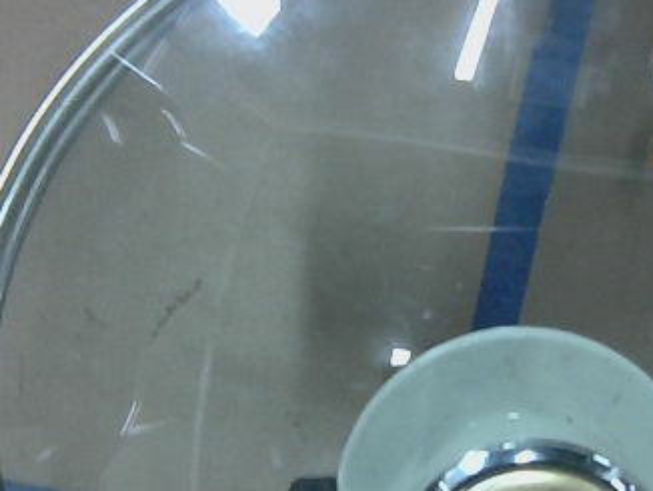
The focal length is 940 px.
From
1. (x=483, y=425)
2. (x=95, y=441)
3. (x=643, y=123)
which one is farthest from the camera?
(x=95, y=441)

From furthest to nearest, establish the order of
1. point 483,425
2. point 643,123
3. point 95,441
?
point 95,441 > point 643,123 > point 483,425

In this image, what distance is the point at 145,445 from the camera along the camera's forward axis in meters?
0.236

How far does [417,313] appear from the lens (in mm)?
224

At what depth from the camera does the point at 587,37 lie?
211 mm

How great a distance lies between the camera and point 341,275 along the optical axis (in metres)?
0.225

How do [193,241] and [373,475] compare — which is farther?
[193,241]

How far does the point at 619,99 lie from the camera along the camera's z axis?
0.695 feet

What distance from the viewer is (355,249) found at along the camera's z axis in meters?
0.224

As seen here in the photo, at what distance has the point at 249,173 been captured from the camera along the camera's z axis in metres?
0.224

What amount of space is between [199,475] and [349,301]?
5.8cm

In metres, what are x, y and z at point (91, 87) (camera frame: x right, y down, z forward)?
(-0.052, -0.036, 0.225)

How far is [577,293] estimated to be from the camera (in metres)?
0.219

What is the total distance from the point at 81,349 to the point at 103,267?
21 mm

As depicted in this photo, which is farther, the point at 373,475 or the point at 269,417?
the point at 269,417

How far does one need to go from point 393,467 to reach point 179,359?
77 mm

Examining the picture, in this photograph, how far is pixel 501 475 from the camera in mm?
152

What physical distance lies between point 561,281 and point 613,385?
0.172 ft

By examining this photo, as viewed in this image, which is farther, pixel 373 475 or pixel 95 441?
pixel 95 441

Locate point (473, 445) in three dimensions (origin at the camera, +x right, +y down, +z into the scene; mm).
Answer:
(26, 35, 161)

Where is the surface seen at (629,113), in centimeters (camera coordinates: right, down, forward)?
(7.0, -3.1, 21.2)

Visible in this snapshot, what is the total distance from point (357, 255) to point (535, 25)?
0.221ft

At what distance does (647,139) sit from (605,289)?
3.7 cm
